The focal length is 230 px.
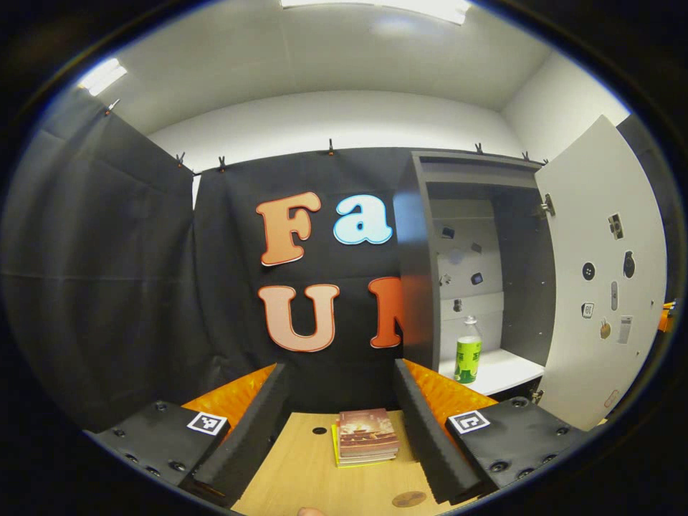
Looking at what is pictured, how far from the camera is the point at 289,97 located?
1615 millimetres

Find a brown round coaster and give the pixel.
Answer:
(409, 499)

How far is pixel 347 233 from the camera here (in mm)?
949

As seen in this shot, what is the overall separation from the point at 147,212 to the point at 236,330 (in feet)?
2.28

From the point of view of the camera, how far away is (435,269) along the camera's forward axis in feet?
1.36

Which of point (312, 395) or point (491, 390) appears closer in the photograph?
point (491, 390)

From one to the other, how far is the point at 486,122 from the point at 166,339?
2921mm

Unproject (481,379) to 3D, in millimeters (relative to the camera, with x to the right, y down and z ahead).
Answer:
(386, 381, 466)

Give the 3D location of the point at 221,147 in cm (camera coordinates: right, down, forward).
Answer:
(-106.8, -109.8, 157.7)

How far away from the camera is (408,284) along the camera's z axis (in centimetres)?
64.8

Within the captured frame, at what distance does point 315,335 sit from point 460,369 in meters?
0.59

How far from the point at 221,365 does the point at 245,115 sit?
2.25m

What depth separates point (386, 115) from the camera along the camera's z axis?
1562 mm

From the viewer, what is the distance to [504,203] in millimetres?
635

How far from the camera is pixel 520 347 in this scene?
0.54 meters

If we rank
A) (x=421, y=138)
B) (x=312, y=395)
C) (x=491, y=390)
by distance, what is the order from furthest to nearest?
1. (x=421, y=138)
2. (x=312, y=395)
3. (x=491, y=390)

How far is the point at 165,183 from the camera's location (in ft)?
2.29

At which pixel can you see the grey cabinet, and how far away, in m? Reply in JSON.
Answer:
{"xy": [416, 272], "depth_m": 0.538}

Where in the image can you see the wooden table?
[305,473]

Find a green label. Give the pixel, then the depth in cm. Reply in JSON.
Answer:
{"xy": [467, 350], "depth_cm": 46.1}

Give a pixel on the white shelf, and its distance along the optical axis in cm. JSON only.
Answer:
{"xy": [502, 368], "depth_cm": 49.6}

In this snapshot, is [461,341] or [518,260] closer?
[461,341]
